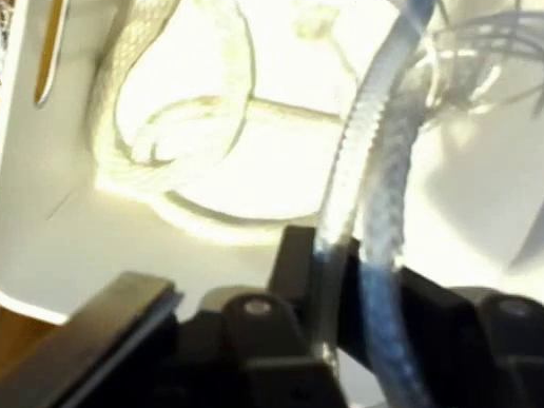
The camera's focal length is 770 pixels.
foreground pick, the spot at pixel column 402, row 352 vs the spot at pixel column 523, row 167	the spot at pixel column 402, row 352
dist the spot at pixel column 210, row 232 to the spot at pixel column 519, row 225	20 cm
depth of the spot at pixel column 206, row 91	50 cm
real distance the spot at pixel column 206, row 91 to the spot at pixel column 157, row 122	4 cm
